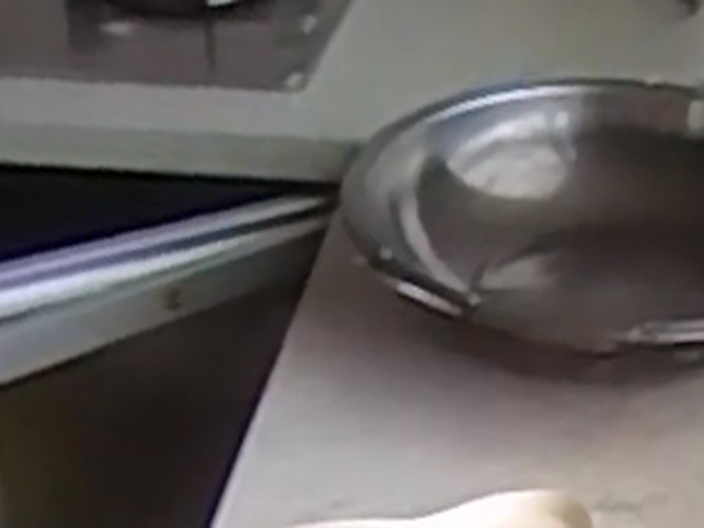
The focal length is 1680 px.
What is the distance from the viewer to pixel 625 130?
118.5 centimetres

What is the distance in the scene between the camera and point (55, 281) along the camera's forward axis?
4.325 ft

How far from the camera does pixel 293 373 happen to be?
1.02m

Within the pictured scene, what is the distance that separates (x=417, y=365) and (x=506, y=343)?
0.06 m

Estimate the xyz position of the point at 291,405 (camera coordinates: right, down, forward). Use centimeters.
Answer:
(-3.6, 8.5, 101.8)

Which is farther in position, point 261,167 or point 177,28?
point 177,28

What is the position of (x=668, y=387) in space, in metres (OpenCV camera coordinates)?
(0.193, 0.076, 1.017)

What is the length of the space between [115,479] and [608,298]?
659 mm

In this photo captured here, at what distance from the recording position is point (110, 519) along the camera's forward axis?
1686 mm

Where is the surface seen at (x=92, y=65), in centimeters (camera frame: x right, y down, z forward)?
(-25.2, -19.5, 169.5)

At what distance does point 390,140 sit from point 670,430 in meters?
0.32

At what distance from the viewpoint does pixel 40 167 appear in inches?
58.28

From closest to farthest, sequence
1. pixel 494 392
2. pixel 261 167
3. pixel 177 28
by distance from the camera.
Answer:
1. pixel 494 392
2. pixel 261 167
3. pixel 177 28

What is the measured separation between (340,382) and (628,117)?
0.31 metres

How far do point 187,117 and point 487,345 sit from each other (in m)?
0.49

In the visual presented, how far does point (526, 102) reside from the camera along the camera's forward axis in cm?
121.7

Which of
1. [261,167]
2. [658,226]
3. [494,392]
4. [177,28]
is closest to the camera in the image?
[494,392]

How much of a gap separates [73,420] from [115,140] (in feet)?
1.13

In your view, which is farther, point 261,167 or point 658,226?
point 261,167

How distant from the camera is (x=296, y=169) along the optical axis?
1420mm

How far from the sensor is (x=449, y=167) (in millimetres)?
1167

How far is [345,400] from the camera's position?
40.45 inches
